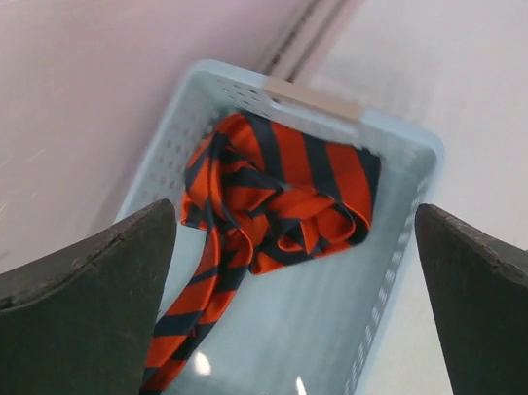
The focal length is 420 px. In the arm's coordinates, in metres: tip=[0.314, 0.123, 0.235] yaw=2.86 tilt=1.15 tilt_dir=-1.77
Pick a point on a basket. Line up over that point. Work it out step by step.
Basket: pixel (287, 343)
Where the gripper would land: (339, 249)
Error right in the image ≈ -0.047 m
Error up in the image ≈ -0.077 m
Image right, in the arm's axes = (cos(yaw), sin(yaw)) = (cos(2.86), sin(2.86)) = (-0.961, 0.278)
Image up, in the arm's axes = (-sin(yaw), cos(yaw)) = (-0.278, -0.961)
Move = error right × image right + error up × image up = -0.047 × (-0.961, 0.278) + (-0.077) × (-0.278, -0.961) = (0.067, 0.061) m
New position = tip + move = (0.314, 0.123) + (0.067, 0.061) = (0.381, 0.184) m
Length of the move = √(0.067² + 0.061²) = 0.091 m
Lined up to begin with (within 0.02 m)? 0.091 ≥ 0.02, so no
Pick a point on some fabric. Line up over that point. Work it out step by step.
Fabric: pixel (282, 187)
Where the gripper would land: (339, 249)
Error right in the image ≈ -0.050 m
Error up in the image ≈ 0.054 m
Image right, in the arm's axes = (cos(yaw), sin(yaw)) = (cos(2.86), sin(2.86)) = (-0.961, 0.278)
Image up, in the arm's axes = (-sin(yaw), cos(yaw)) = (-0.278, -0.961)
Move = error right × image right + error up × image up = -0.050 × (-0.961, 0.278) + 0.054 × (-0.278, -0.961) = (0.033, -0.066) m
New position = tip + move = (0.314, 0.123) + (0.033, -0.066) = (0.347, 0.057) m
Length of the move = √(0.033² + (-0.066)²) = 0.074 m
Lined up to begin with (within 0.02 m)? 0.074 ≥ 0.02, so no
